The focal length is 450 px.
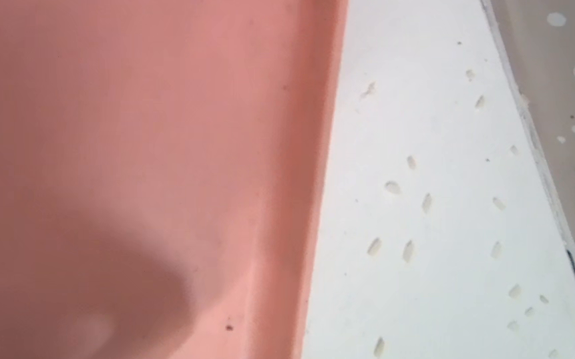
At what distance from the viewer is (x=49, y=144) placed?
8.5 centimetres

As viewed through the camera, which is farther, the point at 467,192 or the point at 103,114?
the point at 467,192

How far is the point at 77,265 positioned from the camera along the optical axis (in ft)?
0.30

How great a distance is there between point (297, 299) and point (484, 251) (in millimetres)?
92

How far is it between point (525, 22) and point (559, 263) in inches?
4.15

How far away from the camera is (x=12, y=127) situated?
0.08 metres

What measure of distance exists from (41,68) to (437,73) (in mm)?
117

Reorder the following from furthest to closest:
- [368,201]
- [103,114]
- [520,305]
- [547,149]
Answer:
[547,149], [520,305], [368,201], [103,114]

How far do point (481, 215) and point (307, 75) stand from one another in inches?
3.70

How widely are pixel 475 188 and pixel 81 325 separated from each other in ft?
0.45

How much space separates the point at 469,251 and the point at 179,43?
0.13 metres

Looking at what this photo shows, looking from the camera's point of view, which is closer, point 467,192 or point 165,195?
point 165,195

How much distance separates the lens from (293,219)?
0.388ft

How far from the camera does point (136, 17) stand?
0.09 meters

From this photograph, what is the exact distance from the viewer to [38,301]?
0.292 feet

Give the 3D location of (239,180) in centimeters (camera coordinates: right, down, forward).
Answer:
(-1.2, 0.0, 11.1)

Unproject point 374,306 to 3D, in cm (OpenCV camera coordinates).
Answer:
(2.7, 3.7, 15.3)

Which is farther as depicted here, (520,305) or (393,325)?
(520,305)

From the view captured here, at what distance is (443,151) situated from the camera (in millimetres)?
157

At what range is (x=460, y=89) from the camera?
0.16m

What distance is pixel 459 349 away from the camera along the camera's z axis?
7.18 inches

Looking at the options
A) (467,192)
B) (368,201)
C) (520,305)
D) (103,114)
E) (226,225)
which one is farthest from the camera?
(520,305)

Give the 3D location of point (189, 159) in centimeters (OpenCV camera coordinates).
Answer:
(-2.3, -0.5, 10.3)
